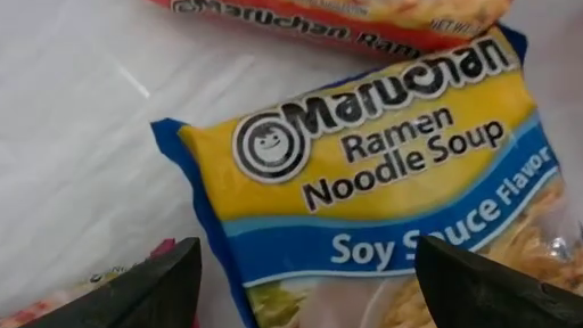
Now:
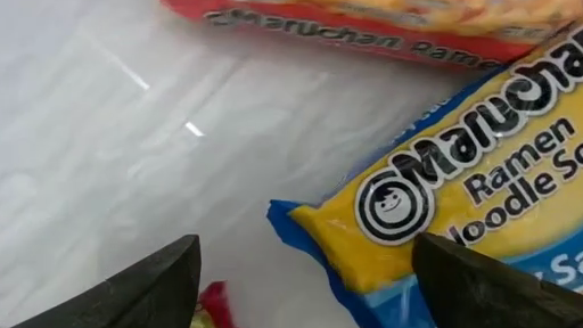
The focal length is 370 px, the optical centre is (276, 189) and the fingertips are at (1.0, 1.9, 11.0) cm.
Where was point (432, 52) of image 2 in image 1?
[378, 45]
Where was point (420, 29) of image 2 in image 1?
[362, 19]
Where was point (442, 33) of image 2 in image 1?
[382, 24]
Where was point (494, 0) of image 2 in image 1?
out of view
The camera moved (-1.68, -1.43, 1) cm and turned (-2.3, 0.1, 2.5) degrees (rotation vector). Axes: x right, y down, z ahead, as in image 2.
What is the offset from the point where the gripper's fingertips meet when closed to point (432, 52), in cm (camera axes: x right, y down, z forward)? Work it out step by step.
Match in image 1: (378, 45)
Lens distortion: small
Without the rotation = (378, 45) rotated by (2.3, -0.1, -2.5) degrees = (372, 23)
Disparity in x = 372 - 432 = -60 px
Pixels from centre = 372 - 276 = 96 px
Depth = (focal length * move right - pixels from centre * move ahead) / disparity = (370 * (-1.68) - 96 * 1) / (-60) = (-621.6 - 96) / (-60) = -717.6 / (-60) = 12.0 cm
Right of the camera = (x - centre x) * depth / focal length = (432 - 276) * 12.0 / 370 = 5.1 cm
Down from the camera = (y - centre y) * depth / focal length = (52 - 189) * 12.0 / 370 = -4.4 cm
Offset = (right, down, depth) - fingertips = (5.1, -4.4, 12.0) - (1.0, 1.9, 11.0) = (4.1, -6.3, 1.0) cm
If I closed now, would that point be between the fingertips? no
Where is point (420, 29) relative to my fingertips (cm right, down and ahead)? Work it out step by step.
Match in image 1: (362, 19)
Lens distortion: small
Without the rotation = (362, 19) rotated by (2.3, -0.1, -2.5) degrees = (355, -3)
Disparity in x = 355 - 420 = -65 px
Pixels from centre = 355 - 276 = 79 px
Depth = (focal length * move right - pixels from centre * move ahead) / disparity = (370 * (-1.68) - 79 * 1) / (-65) = (-621.6 - 79) / (-65) = -700.6 / (-65) = 10.8 cm
Right of the camera = (x - centre x) * depth / focal length = (420 - 276) * 10.8 / 370 = 4.2 cm
Down from the camera = (y - centre y) * depth / focal length = (29 - 189) * 10.8 / 370 = -4.7 cm
Offset = (right, down, depth) - fingertips = (4.2, -4.7, 10.8) - (1.0, 1.9, 11.0) = (3.2, -6.6, -0.2) cm
If I closed now, would that point be between the fingertips? no
